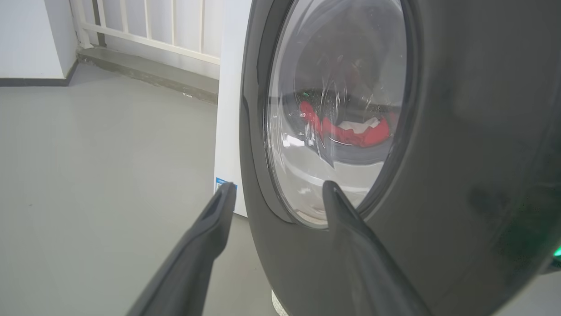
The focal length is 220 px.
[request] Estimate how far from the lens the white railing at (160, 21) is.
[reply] 114.9 centimetres
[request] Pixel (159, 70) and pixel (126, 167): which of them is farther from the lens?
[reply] pixel (159, 70)
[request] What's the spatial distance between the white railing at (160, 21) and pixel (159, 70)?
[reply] 26.5 centimetres
